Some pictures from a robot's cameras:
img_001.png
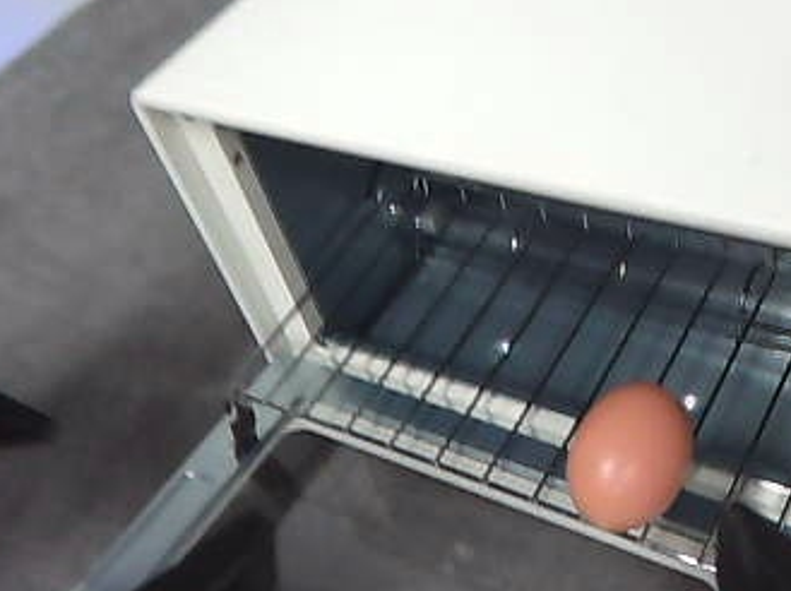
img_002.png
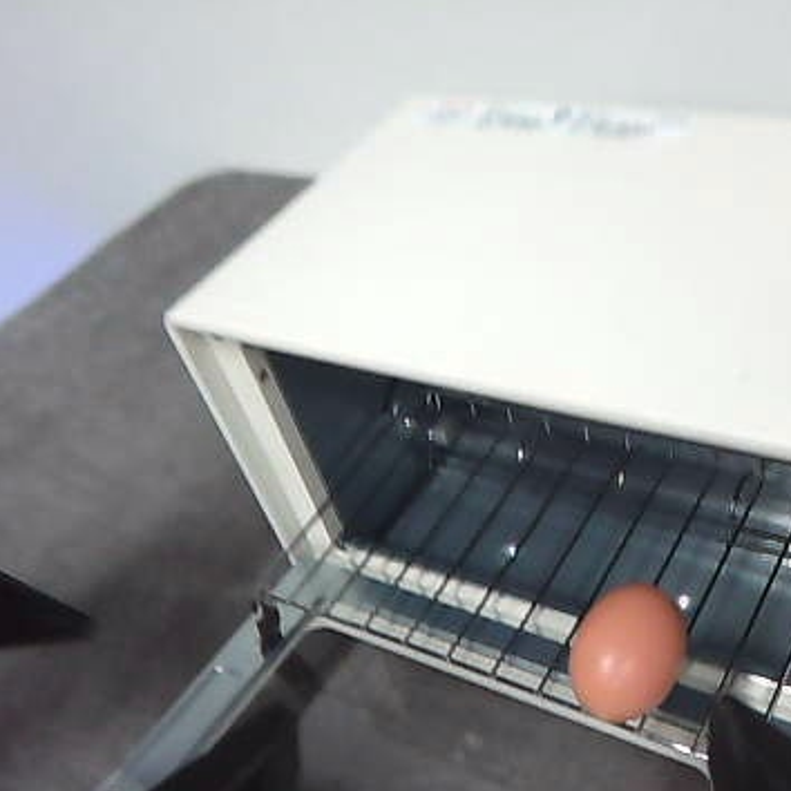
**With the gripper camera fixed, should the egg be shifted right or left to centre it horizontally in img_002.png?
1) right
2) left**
2)

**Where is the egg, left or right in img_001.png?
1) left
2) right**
2)

